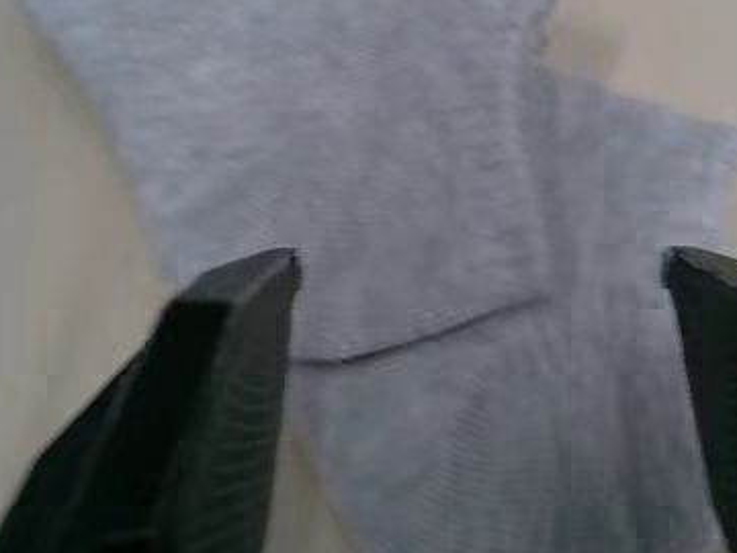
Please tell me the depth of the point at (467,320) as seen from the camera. Measured from the camera, the point at (467,320) is 0.14 m away.
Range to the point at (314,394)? The camera is separated from the point at (314,394) by 0.14 m.
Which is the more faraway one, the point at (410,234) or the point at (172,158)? Between the point at (410,234) and the point at (172,158), the greater distance from the camera belongs to the point at (172,158).
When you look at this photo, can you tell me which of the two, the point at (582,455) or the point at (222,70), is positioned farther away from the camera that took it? Between the point at (582,455) and the point at (222,70), the greater distance from the camera belongs to the point at (222,70).
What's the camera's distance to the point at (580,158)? By my estimate, the point at (580,158) is 0.14 m from the camera.
